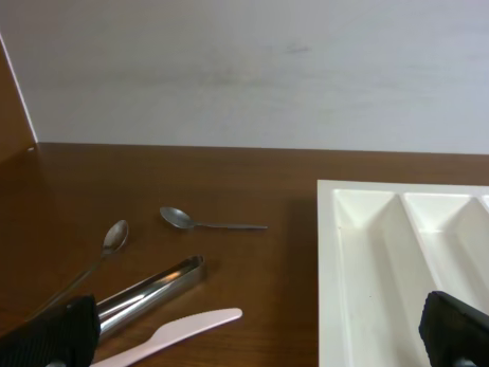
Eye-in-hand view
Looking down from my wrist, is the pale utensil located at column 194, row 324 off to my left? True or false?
true
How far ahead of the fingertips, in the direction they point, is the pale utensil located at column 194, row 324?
about 14.4cm
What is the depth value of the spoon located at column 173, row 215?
about 42.2cm
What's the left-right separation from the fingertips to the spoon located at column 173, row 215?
11.0cm left
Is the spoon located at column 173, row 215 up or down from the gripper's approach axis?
down
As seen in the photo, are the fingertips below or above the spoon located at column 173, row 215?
below
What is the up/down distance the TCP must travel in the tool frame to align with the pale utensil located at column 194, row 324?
16.1cm down
